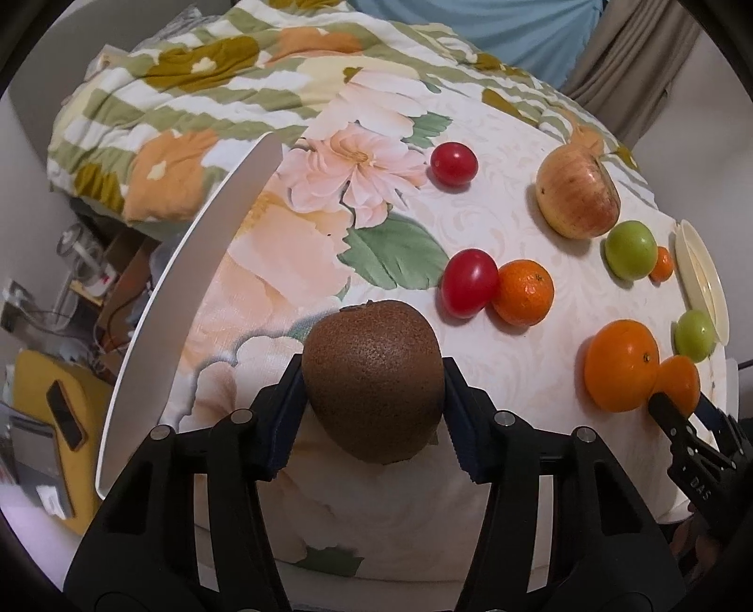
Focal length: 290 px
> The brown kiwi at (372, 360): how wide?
~4.9 cm
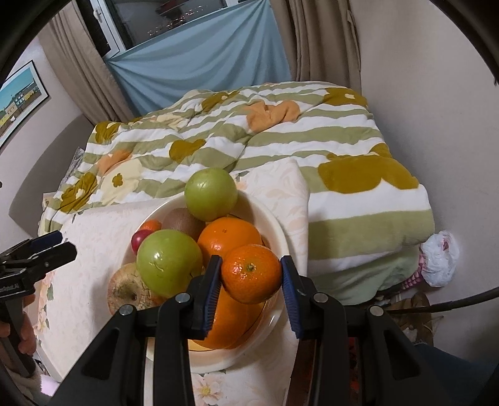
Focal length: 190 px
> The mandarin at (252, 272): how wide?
~3.6 cm
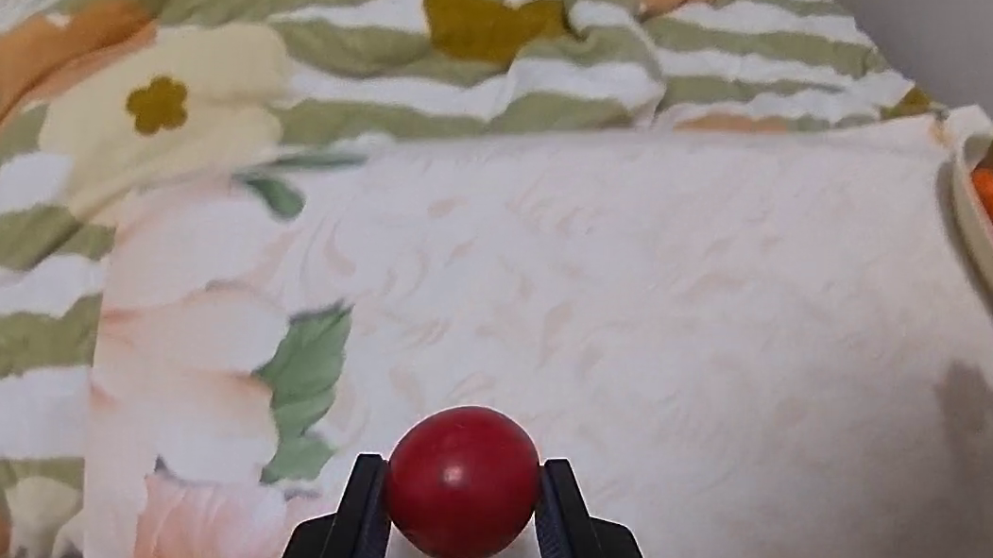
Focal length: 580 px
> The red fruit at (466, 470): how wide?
~3.2 cm
